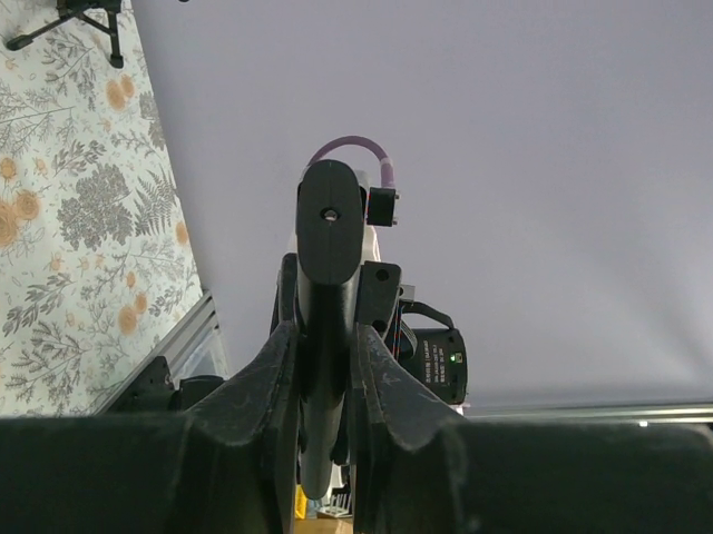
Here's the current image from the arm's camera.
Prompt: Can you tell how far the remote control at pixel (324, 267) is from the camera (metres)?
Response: 0.104 metres

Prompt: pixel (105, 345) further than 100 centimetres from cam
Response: no

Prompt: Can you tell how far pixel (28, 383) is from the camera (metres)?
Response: 0.445 metres

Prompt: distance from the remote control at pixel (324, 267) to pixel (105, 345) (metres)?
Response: 0.558 metres

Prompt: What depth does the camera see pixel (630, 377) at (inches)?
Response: 34.7 inches

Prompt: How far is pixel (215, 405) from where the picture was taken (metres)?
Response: 0.079 metres

